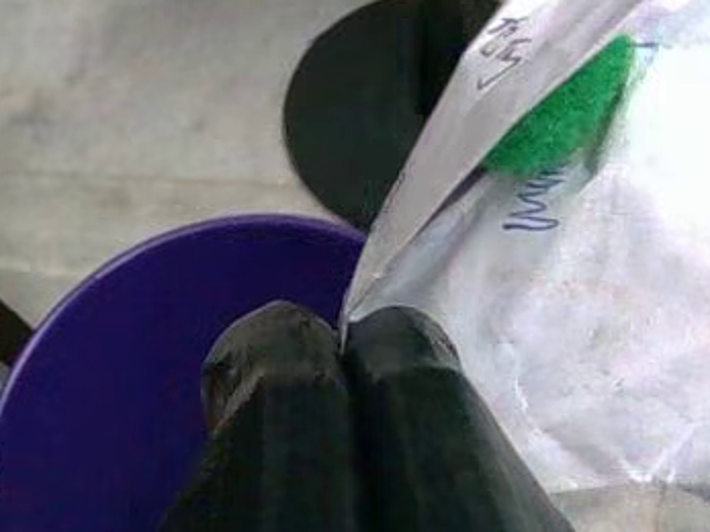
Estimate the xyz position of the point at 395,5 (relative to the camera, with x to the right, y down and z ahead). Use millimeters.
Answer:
(39, -261, 859)

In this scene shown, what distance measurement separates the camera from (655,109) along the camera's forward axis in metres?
0.118

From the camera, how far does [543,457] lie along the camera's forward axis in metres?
0.111

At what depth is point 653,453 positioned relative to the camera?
0.106 m

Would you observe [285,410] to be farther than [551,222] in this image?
No

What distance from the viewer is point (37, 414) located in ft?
1.385

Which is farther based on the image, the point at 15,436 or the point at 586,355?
the point at 15,436

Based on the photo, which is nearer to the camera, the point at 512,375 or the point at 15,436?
the point at 512,375

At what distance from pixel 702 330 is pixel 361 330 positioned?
44 millimetres

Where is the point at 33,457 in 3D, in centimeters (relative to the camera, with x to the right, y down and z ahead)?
(-17.0, 10.1, 42.1)

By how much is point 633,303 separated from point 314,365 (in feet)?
0.173

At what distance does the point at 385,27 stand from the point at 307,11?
0.094 m

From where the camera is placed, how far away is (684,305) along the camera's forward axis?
0.355 ft

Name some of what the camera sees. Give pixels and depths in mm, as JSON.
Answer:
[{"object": "crinkled silver foil wrapper", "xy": [696, 271], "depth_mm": 109}]

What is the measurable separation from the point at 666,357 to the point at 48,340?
0.369m

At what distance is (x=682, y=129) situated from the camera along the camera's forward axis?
11.6 cm

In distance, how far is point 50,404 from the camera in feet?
1.417

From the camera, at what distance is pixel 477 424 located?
0.231 ft
